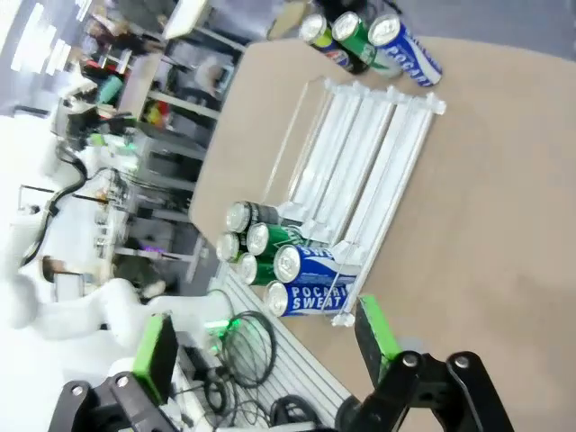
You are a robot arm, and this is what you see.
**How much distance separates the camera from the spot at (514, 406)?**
29.3 centimetres.

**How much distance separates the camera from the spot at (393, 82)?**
50.5 centimetres.

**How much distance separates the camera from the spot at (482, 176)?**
38.2 centimetres.

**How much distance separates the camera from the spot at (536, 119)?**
32.4 centimetres.

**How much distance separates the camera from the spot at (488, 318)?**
35.0 centimetres.

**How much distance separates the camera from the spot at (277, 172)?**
71.3 centimetres.

